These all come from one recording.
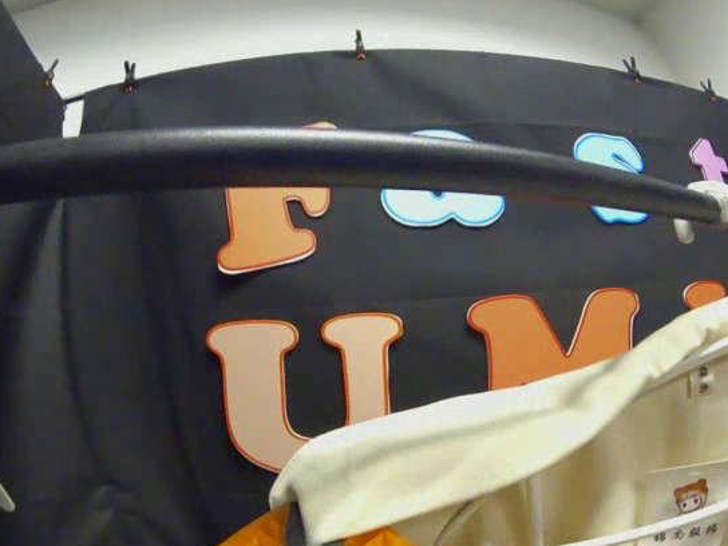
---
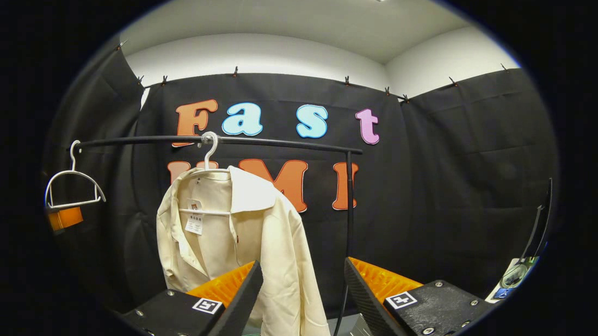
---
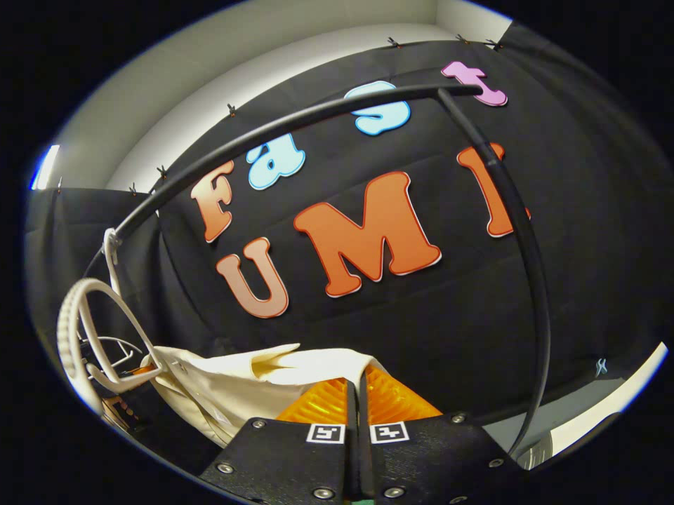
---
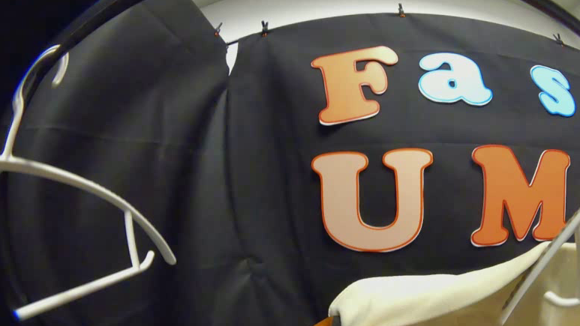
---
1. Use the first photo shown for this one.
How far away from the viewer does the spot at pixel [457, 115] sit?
About 904 mm.
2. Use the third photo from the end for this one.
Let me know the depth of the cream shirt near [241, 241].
About 274 mm.
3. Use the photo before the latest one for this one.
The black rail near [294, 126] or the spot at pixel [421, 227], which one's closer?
The black rail near [294, 126].
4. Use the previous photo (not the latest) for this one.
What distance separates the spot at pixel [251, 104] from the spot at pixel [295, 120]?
About 938 mm.
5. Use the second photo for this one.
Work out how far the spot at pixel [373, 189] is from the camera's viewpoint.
About 1070 mm.
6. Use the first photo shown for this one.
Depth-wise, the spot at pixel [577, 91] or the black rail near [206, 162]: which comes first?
The black rail near [206, 162].
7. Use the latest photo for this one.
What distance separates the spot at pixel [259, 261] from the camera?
About 734 mm.
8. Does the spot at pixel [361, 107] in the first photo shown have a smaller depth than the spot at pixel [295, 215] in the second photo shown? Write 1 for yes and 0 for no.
0
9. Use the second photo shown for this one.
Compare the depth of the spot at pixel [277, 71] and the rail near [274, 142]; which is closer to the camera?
The rail near [274, 142].
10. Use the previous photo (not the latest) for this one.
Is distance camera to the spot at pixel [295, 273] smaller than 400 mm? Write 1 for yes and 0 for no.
0
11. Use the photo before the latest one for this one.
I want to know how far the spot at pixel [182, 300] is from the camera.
About 898 mm.
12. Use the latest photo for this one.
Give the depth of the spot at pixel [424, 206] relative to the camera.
About 581 mm.
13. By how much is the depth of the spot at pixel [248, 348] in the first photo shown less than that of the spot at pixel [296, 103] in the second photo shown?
321 mm.
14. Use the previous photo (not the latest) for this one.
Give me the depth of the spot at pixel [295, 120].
About 165 mm.
